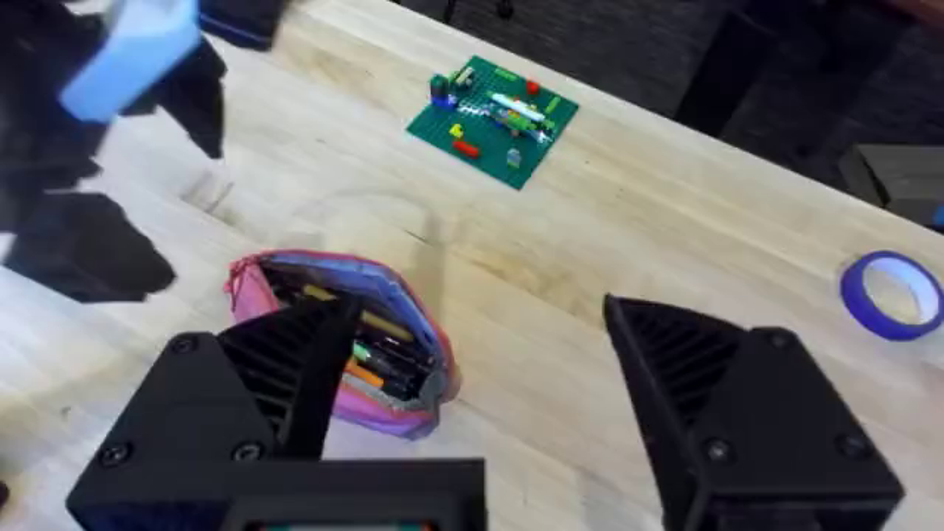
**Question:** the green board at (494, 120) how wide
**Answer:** About 16.6 centimeters.

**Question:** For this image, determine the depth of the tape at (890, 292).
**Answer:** About 59.1 centimeters.

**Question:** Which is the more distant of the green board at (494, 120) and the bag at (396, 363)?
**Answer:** The green board.

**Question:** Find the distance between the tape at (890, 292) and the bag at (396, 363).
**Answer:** About 54.0 centimeters.

